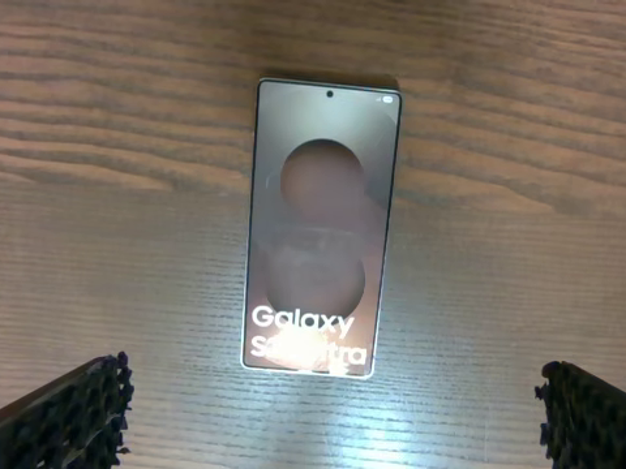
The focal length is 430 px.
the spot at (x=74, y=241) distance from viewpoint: 0.25 m
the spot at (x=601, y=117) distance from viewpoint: 0.23 m
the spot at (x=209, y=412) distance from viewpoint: 0.26 m
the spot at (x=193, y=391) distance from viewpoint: 0.26 m
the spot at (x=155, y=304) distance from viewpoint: 0.25 m
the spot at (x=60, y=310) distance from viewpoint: 0.25 m
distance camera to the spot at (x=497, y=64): 0.22 m
